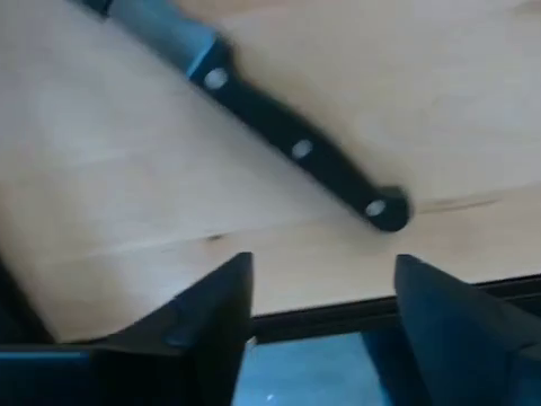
In the tool frame, the black-handled riveted knife's up/down displacement from the approach line is 2.7 inches up.
The lateral move that lines the hand up with the black-handled riveted knife is 1.9 inches left.
To be level with the black-handled riveted knife, the gripper must still advance 1.7 inches.
